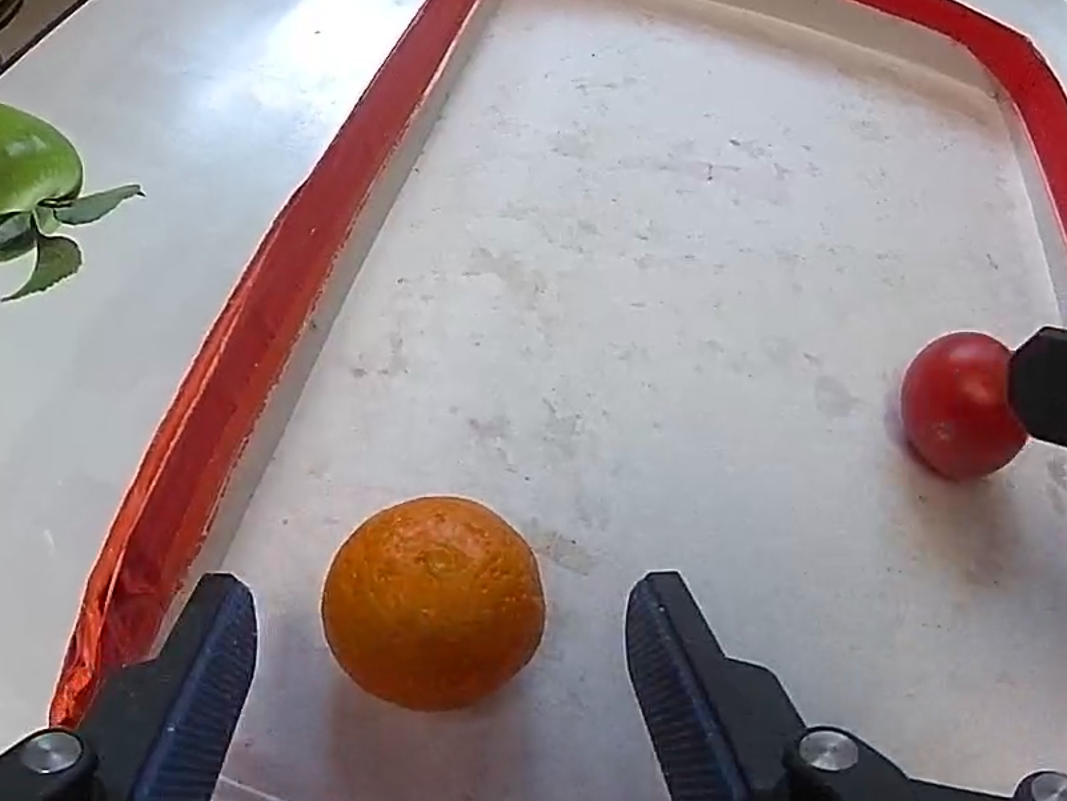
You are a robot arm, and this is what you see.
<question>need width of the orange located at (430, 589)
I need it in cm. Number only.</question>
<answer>3.3</answer>
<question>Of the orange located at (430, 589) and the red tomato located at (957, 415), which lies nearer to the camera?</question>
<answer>orange</answer>
